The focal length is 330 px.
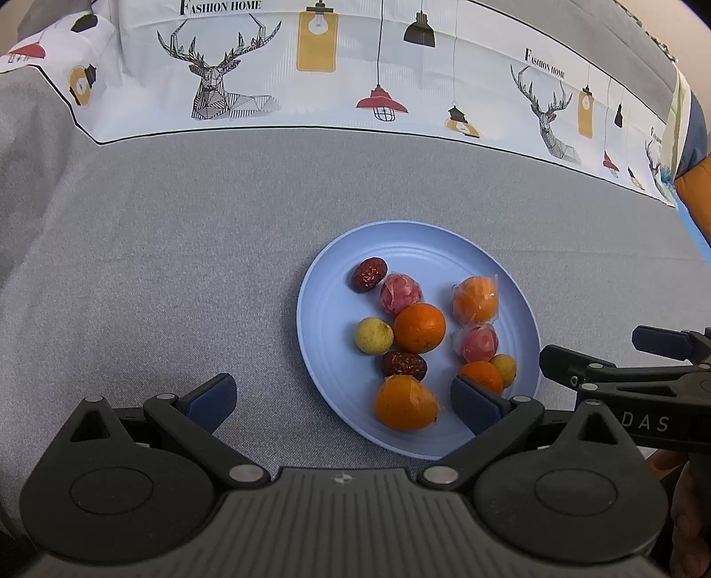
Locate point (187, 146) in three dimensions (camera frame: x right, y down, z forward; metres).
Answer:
(-0.193, -0.183, 0.338)

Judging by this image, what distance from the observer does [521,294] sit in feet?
0.874

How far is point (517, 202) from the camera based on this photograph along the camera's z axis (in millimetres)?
391

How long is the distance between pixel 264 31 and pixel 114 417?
53.6 cm

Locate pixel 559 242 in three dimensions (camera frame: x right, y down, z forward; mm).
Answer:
(281, -71, 365)

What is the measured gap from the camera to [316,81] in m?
0.418

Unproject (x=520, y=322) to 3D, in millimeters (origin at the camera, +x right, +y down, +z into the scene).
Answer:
(154, 23, 262)

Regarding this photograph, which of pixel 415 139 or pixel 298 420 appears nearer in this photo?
pixel 298 420

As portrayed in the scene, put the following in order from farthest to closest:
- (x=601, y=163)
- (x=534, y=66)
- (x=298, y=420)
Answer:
(x=601, y=163) > (x=534, y=66) > (x=298, y=420)

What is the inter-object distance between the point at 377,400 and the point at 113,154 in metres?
0.412

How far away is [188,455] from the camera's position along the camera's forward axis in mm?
66

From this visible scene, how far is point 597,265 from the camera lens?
1.180 feet

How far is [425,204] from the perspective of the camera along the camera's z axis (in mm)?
348

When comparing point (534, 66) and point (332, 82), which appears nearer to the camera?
point (332, 82)

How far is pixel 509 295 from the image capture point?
273mm

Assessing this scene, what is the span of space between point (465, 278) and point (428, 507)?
0.857 feet

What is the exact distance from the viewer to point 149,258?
0.818ft

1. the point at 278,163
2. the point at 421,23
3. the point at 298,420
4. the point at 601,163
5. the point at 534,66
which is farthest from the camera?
the point at 601,163

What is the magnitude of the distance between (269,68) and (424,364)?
1.502 feet

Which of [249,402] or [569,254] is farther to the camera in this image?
[569,254]

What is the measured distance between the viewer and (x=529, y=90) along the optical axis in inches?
19.27

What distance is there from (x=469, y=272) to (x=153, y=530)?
0.975 ft

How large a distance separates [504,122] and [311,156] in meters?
0.396
